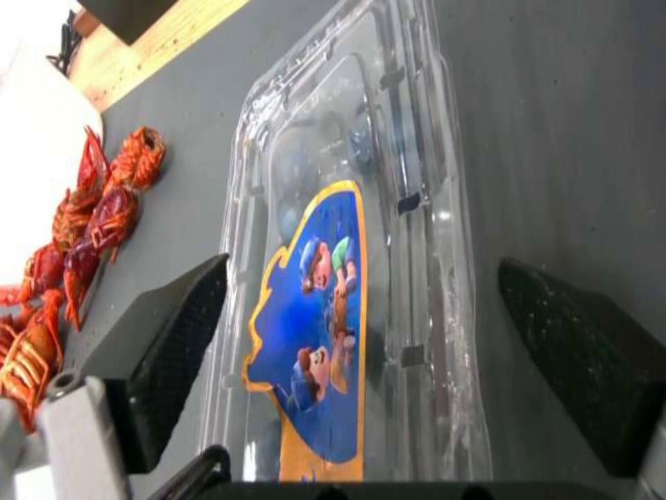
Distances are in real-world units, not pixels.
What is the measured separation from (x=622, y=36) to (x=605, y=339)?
0.100 m

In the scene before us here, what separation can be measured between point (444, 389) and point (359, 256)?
1.88 inches

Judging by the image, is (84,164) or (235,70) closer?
(235,70)

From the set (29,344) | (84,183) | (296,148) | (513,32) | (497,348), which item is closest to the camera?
(497,348)

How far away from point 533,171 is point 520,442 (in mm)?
73

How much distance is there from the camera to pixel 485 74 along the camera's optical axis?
5.88 inches

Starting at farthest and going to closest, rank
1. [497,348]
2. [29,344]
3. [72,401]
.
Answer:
[29,344] > [497,348] > [72,401]

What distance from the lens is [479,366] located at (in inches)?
4.65

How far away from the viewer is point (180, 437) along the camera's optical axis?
0.185 m

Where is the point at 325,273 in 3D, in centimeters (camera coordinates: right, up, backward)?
(-0.4, -0.7, -13.6)

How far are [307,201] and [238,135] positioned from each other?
0.092m

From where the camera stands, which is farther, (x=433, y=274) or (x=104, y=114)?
(x=104, y=114)

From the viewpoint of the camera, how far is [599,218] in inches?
4.38

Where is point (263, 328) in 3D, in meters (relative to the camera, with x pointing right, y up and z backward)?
(-0.031, -0.025, -0.143)

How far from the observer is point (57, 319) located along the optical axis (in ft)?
0.932

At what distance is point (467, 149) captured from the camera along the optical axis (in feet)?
0.471

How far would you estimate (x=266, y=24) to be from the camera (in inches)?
10.35

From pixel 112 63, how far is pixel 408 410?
1.699 feet

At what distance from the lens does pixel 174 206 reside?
25.7 cm

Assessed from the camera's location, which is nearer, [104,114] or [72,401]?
[72,401]

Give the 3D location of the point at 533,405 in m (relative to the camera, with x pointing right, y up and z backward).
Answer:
(0.064, -0.037, -0.108)

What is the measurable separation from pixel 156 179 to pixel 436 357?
25.8 cm

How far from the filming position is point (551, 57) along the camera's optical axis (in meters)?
0.135
